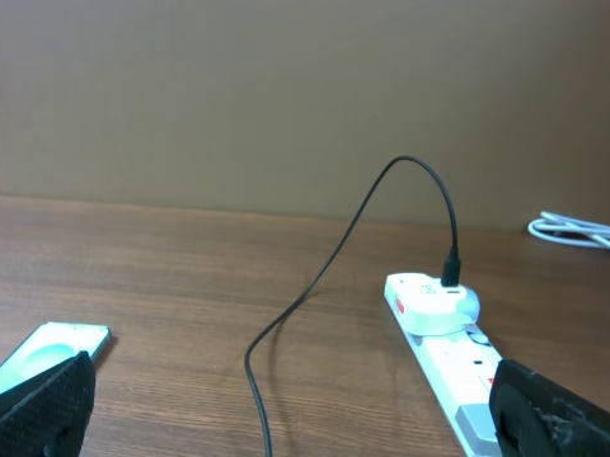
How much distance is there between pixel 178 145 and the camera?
2.020 ft

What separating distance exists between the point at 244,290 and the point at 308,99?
0.940ft

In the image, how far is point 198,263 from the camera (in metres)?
0.502

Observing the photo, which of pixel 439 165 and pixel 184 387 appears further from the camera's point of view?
pixel 439 165

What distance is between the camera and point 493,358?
0.345 m

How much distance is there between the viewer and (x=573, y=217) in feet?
2.098

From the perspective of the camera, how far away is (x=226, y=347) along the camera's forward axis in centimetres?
37.1

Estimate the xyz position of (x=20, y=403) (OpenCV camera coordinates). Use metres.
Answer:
(-0.049, 0.030, 0.069)

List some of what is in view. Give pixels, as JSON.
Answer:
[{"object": "cable", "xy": [310, 286]}]

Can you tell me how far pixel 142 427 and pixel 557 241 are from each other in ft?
1.974

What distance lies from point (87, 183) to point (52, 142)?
7.7 centimetres

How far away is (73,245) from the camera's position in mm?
524

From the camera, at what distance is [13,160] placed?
2.095 feet

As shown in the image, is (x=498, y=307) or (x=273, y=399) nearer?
(x=273, y=399)

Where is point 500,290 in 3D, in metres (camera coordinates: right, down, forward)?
(0.228, 0.072, 0.488)

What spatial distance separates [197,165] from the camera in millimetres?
629

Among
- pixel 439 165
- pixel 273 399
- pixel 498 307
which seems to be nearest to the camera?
pixel 273 399

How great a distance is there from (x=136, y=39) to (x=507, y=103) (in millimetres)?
515
